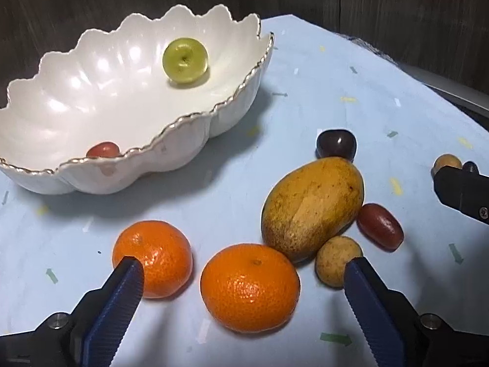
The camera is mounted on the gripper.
Question: How much is the width of the large orange mandarin near column 250, row 288? Answer in a sentence.
Answer: The large orange mandarin near column 250, row 288 has a width of 4.6 cm.

Question: Tell me: the white scalloped bowl near column 108, row 88 or the large orange mandarin near column 250, row 288, which is nearer the camera? Answer in a sentence.
Answer: Of the white scalloped bowl near column 108, row 88 and the large orange mandarin near column 250, row 288, nearest the camera position is the large orange mandarin.

Question: I'm wondering how far the green round fruit near column 185, row 59 is from the white scalloped bowl near column 108, row 88. Answer in a sentence.
Answer: Measured in 3D, the distance from the white scalloped bowl near column 108, row 88 to the green round fruit near column 185, row 59 is 11.7 cm.

